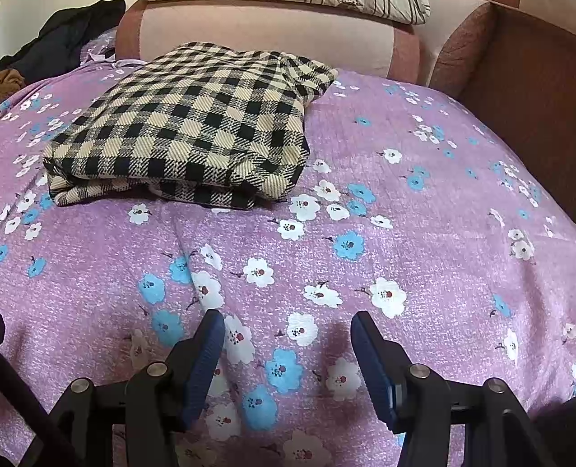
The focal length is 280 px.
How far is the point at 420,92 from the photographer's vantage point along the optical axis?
54.1 cm

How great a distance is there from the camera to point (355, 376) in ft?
0.411

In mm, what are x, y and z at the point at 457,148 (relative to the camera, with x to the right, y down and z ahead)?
(256, -132, 350)

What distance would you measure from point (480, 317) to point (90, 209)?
0.968 feet

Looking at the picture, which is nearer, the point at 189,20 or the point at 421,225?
the point at 421,225

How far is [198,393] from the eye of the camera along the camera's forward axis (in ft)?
0.247

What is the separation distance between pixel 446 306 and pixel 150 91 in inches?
10.84

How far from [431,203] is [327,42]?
1.651 ft

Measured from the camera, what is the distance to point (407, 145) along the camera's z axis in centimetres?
32.0

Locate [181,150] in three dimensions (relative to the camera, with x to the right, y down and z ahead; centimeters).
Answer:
(-6.6, -5.2, 15.9)

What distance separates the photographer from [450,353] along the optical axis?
0.457ft

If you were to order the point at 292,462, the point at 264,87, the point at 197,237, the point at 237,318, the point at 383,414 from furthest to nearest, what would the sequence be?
the point at 264,87 → the point at 197,237 → the point at 237,318 → the point at 292,462 → the point at 383,414

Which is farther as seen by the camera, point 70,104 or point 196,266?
point 70,104

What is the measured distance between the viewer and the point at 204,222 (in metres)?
0.176

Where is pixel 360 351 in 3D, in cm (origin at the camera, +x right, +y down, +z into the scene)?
(2.9, 4.7, 10.0)

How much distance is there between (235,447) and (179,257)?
0.361 feet

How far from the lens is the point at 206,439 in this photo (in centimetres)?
9.5

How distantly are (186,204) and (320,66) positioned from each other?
215mm

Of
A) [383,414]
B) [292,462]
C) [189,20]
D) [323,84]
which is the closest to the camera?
[383,414]

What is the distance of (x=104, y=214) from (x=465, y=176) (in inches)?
15.04

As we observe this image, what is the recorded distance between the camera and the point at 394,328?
0.148 m

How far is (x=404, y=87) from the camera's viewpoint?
54.4 centimetres

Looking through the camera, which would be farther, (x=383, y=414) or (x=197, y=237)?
(x=197, y=237)
